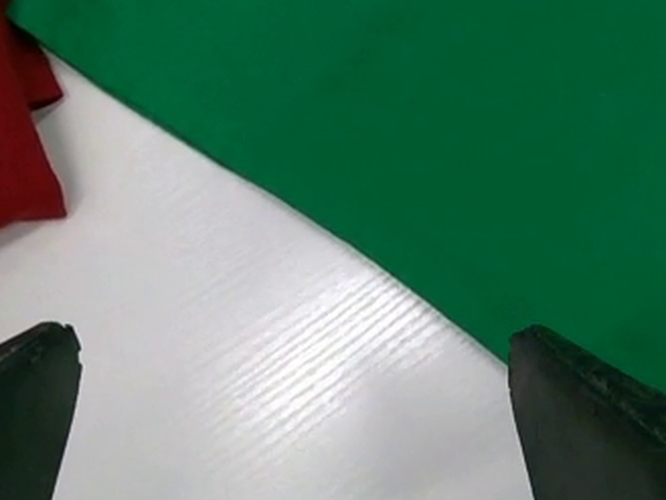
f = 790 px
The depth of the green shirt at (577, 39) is 31.9 cm.
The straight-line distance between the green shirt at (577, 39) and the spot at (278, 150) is 13.0 cm.
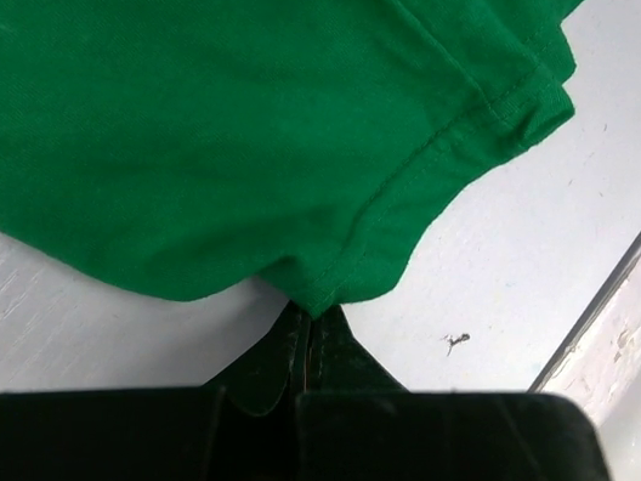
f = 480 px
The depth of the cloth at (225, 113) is 11.7 cm.
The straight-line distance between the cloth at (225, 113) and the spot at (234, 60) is 1.3 cm.
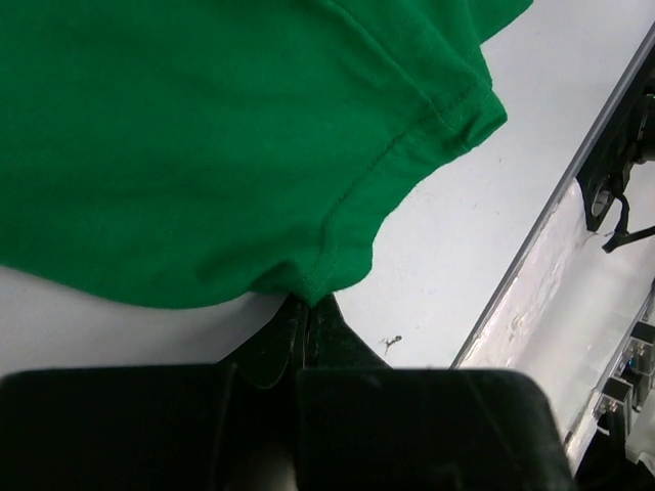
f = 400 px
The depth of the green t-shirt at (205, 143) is 10.5 cm.
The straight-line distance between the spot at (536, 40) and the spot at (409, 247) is 13.4 cm.
